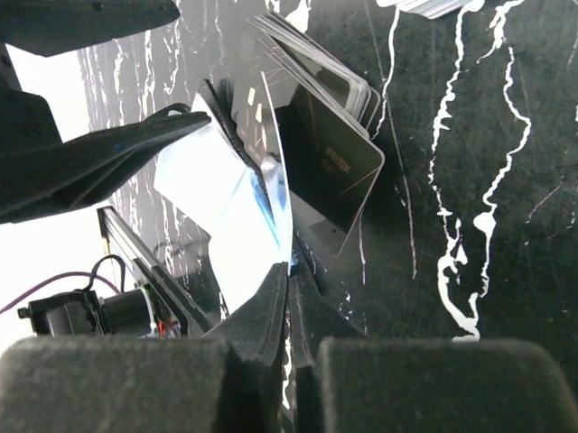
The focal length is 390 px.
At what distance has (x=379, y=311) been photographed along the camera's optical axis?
0.175m

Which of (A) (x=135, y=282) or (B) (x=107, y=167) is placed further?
(A) (x=135, y=282)

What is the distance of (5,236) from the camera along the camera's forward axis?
2.207 ft

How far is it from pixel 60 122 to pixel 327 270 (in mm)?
650

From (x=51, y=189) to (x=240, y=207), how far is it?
0.375 ft

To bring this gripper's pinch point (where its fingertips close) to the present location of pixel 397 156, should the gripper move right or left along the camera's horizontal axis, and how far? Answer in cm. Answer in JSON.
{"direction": "right", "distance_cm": 4.2}

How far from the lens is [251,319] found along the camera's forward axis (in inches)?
3.53

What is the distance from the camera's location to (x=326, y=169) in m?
0.160

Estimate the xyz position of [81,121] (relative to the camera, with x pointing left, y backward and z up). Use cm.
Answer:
(36.3, -68.7, 16.7)

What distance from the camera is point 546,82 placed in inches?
4.08

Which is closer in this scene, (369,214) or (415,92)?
(415,92)

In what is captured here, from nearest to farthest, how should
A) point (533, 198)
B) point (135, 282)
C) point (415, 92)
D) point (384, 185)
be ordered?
point (533, 198) < point (415, 92) < point (384, 185) < point (135, 282)

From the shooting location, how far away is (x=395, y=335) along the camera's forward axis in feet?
0.559

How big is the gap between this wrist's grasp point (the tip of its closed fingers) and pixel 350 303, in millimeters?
57

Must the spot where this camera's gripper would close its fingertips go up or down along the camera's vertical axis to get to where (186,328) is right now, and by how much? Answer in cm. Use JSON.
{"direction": "down", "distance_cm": 10.7}

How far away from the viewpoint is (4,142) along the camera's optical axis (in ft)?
0.536

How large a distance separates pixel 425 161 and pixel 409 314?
0.210ft

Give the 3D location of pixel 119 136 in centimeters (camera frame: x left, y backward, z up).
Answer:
(7.1, -16.5, 3.4)

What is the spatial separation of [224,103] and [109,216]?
54.9 cm

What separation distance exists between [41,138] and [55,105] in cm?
56.7

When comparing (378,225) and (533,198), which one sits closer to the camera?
(533,198)

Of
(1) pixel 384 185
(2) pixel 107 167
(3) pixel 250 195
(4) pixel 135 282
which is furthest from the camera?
(4) pixel 135 282

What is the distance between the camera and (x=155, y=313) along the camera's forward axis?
0.505 metres

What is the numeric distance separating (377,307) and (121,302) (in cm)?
41.1

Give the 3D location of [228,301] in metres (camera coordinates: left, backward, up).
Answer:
(0.045, -0.287, -0.063)

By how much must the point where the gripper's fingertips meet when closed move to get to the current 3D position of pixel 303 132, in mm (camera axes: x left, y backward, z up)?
(-7, -18, 56)

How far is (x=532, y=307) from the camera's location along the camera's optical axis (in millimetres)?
118
